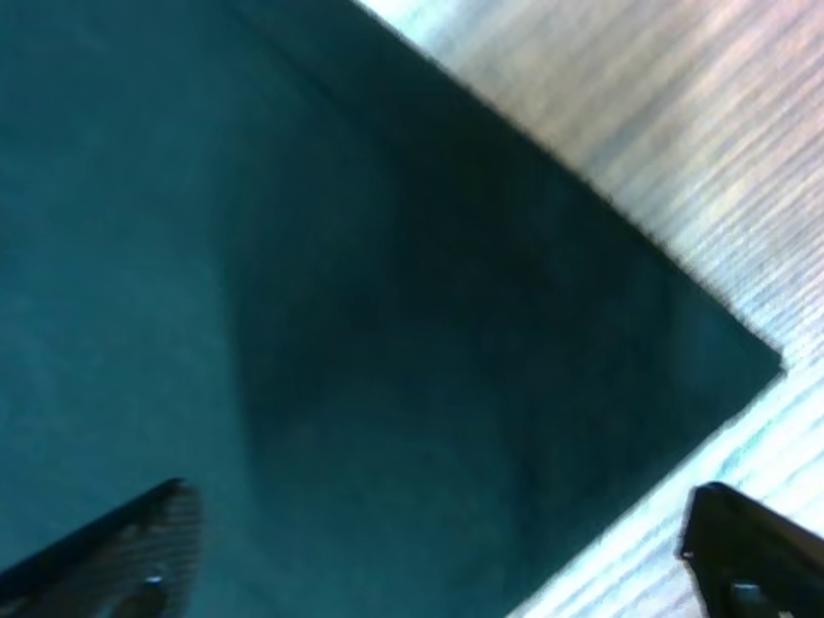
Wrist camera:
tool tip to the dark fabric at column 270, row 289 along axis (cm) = 6
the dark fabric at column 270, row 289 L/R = left
